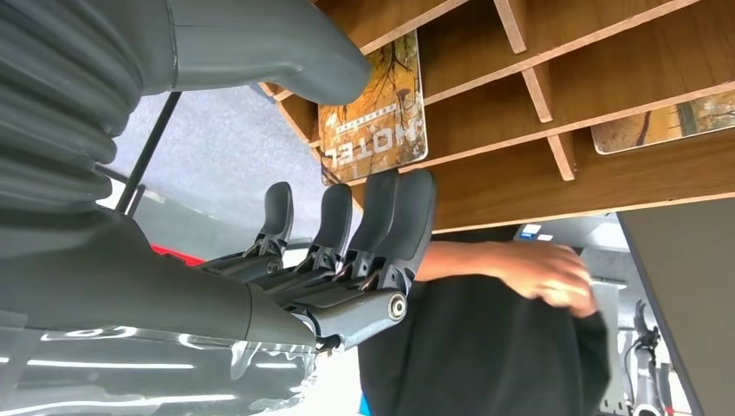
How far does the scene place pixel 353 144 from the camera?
144 millimetres

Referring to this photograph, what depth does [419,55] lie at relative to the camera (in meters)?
0.13

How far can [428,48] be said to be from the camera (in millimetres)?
135

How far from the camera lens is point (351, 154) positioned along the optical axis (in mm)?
144
